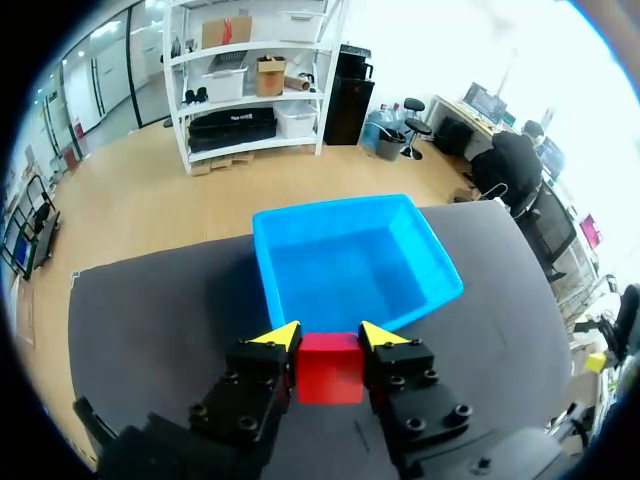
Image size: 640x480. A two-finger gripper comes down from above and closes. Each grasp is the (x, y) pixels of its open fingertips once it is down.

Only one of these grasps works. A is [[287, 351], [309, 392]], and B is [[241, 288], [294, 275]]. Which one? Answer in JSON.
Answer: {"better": "B", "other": "misses"}

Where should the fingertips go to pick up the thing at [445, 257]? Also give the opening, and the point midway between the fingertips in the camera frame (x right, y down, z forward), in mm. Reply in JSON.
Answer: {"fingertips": [[389, 305], [408, 340]], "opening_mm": 48, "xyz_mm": [78, 89, 218]}

